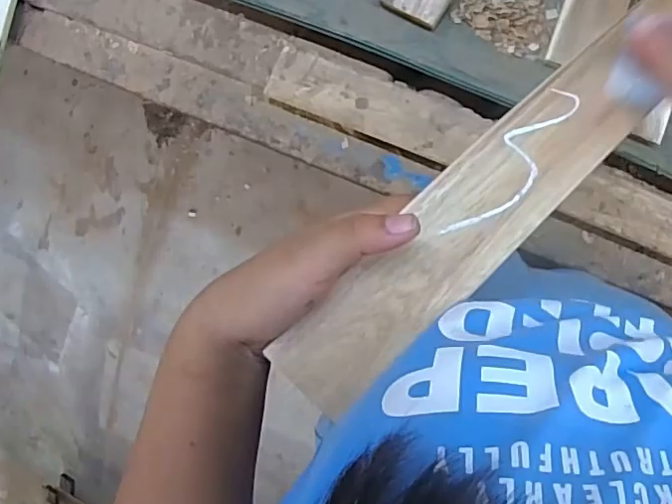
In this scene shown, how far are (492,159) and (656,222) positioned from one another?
0.260 metres

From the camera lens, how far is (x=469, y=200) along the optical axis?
320 mm

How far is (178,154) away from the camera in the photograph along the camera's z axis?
4.367 ft

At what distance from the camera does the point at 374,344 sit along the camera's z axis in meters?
0.311

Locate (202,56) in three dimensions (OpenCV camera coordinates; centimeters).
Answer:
(-14.1, -18.4, 57.1)

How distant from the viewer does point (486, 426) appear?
0.212 m

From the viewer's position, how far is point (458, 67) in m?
0.507

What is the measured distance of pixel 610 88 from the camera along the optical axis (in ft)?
1.063

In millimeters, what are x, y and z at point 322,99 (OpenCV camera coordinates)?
(-16, -133, 535)

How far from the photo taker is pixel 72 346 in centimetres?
143.7

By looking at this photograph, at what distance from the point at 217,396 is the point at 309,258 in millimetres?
92

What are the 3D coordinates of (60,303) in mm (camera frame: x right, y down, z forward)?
(-705, 117, 1414)

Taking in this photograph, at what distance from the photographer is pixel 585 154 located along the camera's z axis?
0.320 m

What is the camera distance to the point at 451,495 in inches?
7.25
